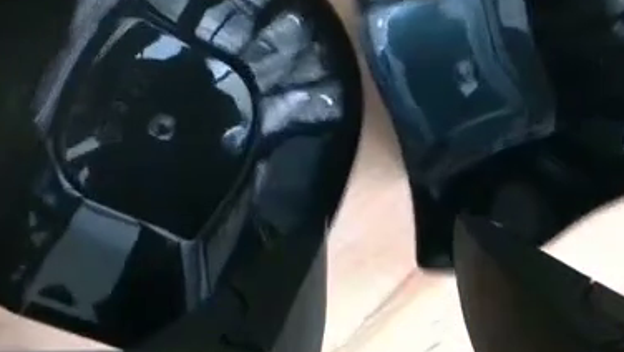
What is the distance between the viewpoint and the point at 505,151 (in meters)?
0.122

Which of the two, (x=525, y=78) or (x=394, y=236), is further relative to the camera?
(x=394, y=236)

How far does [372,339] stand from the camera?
0.525 ft

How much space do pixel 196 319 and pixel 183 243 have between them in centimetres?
5.3

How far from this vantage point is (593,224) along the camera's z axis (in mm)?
180

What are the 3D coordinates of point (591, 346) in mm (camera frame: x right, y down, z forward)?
(30, 18, 58)

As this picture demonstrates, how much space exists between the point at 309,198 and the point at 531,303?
6.1 cm

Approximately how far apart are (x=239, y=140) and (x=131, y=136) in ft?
0.072

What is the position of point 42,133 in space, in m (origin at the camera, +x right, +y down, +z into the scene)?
(-0.052, -0.008, 0.106)

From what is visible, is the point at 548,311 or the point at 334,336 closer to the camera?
the point at 548,311

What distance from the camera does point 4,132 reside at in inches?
4.07

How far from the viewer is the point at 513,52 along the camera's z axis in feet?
0.393

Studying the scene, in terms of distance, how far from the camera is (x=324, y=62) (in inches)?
4.52

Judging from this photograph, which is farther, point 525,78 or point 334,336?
point 334,336

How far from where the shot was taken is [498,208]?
0.123 meters

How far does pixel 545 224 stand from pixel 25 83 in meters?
0.115

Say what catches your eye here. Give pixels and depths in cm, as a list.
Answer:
- roundish plate [130, 108]: 11.2 cm
- square plate [453, 67]: 11.3 cm

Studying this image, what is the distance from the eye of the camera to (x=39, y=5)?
0.101m
